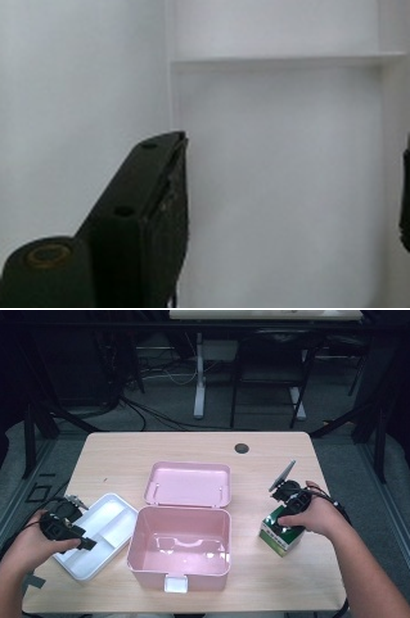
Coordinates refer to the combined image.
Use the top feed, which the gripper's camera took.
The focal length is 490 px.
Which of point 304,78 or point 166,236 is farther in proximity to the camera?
point 304,78

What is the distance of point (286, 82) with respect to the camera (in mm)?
175

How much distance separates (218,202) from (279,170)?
0.97 inches

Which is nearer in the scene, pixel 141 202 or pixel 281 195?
pixel 141 202

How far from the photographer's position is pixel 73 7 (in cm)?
17.6

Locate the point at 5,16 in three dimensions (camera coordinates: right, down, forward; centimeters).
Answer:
(-6.8, -4.7, 17.7)

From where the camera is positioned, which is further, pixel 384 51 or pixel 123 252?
pixel 384 51

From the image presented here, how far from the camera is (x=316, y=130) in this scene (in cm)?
17.5

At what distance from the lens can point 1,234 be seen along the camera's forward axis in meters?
0.180

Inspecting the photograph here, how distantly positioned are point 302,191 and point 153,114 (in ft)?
0.197

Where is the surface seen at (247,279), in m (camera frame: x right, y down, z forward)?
(0.016, 0.045, 0.178)

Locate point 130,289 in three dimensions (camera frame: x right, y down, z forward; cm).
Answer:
(-1.1, 2.1, 7.9)

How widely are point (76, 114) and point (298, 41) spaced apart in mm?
83

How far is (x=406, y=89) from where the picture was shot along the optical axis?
15.4 cm

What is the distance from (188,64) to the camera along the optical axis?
0.169m

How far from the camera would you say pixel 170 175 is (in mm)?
94

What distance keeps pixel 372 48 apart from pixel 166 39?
74mm

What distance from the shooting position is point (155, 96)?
17.6 cm

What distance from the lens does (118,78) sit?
0.578 feet

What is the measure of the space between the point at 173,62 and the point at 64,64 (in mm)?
39

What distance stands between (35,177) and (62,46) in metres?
0.047
